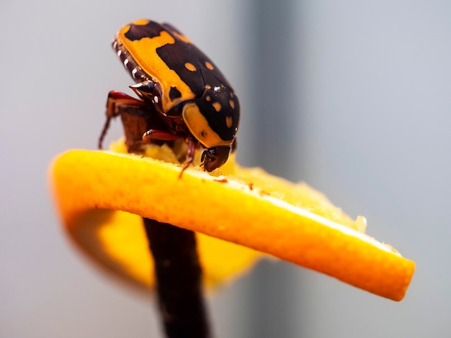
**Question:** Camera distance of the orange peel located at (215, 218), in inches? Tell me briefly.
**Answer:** Estimated at 3.6 inches.

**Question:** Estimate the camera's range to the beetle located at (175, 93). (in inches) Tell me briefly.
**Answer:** I'd say 4.1 inches.

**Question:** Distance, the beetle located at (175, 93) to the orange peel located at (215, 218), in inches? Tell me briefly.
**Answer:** 0.9 inches

